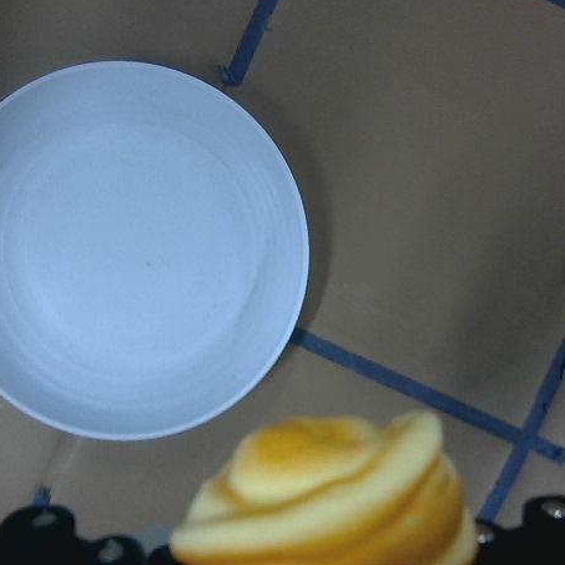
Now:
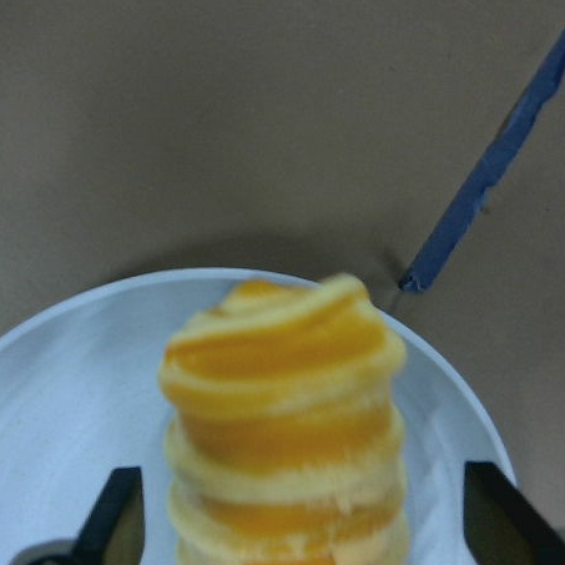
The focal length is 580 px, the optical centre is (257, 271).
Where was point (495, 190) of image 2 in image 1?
[275, 17]
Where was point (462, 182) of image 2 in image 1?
[253, 15]
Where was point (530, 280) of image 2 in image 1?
[307, 70]
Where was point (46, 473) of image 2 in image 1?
[28, 215]
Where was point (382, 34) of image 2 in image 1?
out of view
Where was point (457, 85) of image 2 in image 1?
out of view
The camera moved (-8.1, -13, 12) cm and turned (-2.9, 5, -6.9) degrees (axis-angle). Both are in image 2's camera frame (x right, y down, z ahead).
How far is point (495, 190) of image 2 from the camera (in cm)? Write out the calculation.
In image 1: (275, 17)
Lens distortion: small
Corrected for the turn = (275, 17) rotated by (2.9, -5, 6.9) degrees = (257, -17)
Disparity in x = 257 - 495 = -238 px
Pixels from centre = 257 - 257 = 0 px
Depth = (focal length × move right - pixels from centre × move ahead) / disparity = (580 × (-8.1) - 0 × 12) / (-238) = (-4698 - 0) / (-238) = -4698 / (-238) = 19.7 cm
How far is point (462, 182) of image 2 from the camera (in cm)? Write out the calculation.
In image 1: (253, 15)
Lens distortion: small
Corrected for the turn = (253, 15) rotated by (2.9, -5, 6.9) degrees = (235, -23)
Disparity in x = 235 - 462 = -227 px
Pixels from centre = 235 - 257 = -22 px
Depth = (focal length × move right - pixels from centre × move ahead) / disparity = (580 × (-8.1) - (-22) × 12) / (-227) = (-4698 - (-264)) / (-227) = -4434 / (-227) = 19.5 cm
